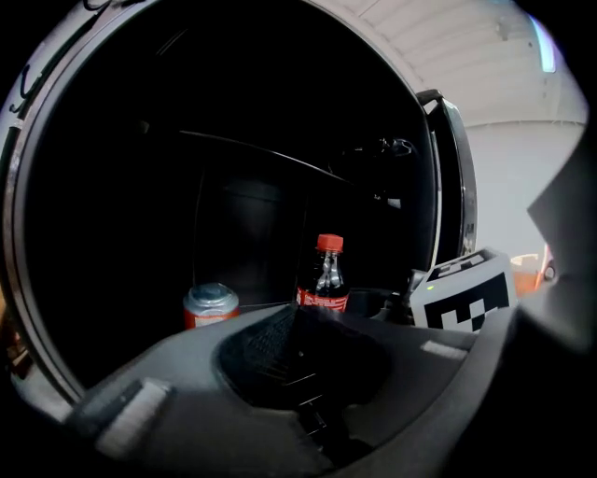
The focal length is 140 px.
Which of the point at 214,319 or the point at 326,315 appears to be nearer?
the point at 326,315

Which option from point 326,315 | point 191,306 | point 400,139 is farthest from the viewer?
point 400,139

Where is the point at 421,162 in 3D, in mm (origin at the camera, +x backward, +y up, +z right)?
(-154, 110, 180)

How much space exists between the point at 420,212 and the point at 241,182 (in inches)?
14.28

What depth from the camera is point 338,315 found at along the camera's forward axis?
82mm

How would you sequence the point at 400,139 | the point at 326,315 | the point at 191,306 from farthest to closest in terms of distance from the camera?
the point at 400,139, the point at 191,306, the point at 326,315

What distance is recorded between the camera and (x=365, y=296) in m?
0.167

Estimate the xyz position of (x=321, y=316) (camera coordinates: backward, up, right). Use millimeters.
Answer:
(-80, -49, 14)

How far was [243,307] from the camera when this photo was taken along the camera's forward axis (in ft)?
1.147

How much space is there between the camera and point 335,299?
139 mm

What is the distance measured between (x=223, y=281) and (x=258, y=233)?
15.1cm

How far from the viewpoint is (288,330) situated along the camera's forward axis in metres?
0.088

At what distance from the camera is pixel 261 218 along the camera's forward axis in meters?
0.353

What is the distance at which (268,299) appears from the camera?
1.263 feet

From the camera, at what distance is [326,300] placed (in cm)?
13.8

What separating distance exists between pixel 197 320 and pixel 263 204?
294 mm

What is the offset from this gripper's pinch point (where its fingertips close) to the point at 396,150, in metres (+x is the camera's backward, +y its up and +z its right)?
(-0.054, 0.181, 0.137)

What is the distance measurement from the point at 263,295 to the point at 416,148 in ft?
1.521

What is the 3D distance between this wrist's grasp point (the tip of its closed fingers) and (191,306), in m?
0.117

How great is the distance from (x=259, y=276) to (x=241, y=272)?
0.052 m

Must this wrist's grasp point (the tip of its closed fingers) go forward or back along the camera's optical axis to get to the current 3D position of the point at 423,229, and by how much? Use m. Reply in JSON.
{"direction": "forward", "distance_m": 0.051}

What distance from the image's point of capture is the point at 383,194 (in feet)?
0.674

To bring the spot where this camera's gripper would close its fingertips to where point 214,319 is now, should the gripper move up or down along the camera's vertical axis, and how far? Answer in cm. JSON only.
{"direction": "down", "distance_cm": 2.8}

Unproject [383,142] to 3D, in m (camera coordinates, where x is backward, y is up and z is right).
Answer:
(-0.164, 0.138, 0.124)

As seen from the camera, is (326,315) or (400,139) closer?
(326,315)

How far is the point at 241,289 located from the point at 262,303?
0.259 ft
